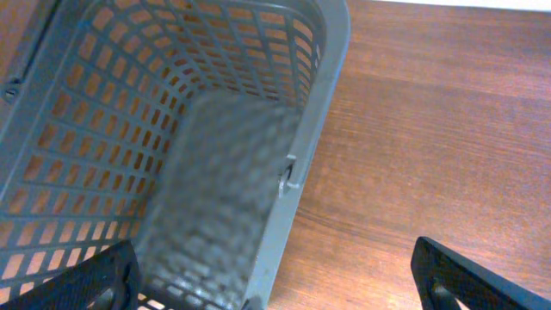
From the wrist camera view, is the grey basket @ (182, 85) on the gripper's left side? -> Yes
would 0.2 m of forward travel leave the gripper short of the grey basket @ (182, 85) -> Yes
